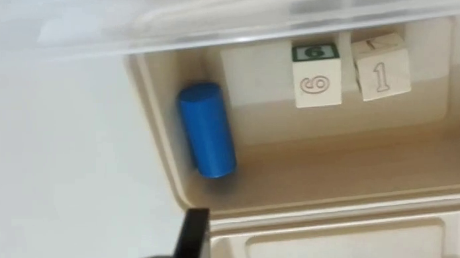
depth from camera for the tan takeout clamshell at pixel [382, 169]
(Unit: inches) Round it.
14 inches
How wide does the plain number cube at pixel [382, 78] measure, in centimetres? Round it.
4 centimetres
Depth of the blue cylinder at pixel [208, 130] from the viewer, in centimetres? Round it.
34 centimetres
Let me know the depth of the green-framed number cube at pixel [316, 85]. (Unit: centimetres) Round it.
33 centimetres
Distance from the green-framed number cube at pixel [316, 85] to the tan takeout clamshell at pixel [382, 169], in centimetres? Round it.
8 centimetres
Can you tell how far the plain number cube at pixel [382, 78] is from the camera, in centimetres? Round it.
33 centimetres
